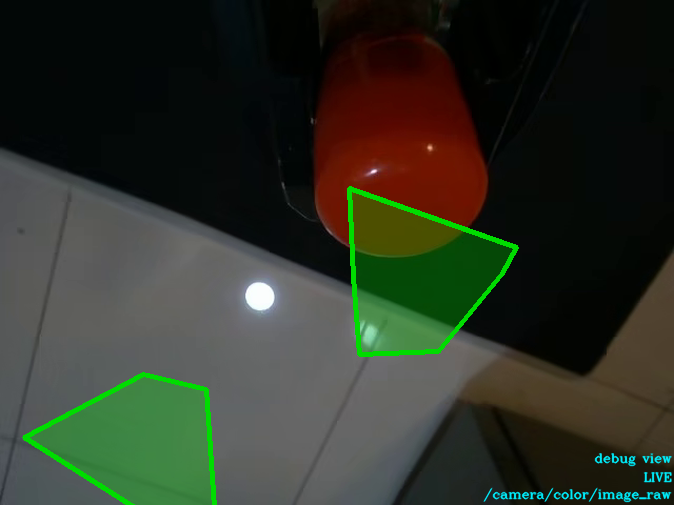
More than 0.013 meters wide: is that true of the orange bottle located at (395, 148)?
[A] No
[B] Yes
[B] Yes
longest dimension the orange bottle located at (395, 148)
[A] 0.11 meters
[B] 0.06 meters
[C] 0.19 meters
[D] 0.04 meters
[D] 0.04 meters
